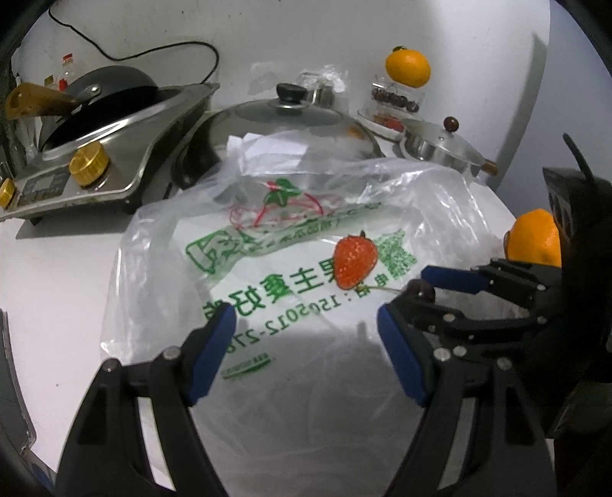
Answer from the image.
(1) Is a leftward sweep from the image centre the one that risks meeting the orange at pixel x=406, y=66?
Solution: no
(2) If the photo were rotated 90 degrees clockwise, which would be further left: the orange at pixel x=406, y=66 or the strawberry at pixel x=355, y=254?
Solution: the strawberry
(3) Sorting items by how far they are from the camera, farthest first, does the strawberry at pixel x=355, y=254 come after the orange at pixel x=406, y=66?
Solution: yes
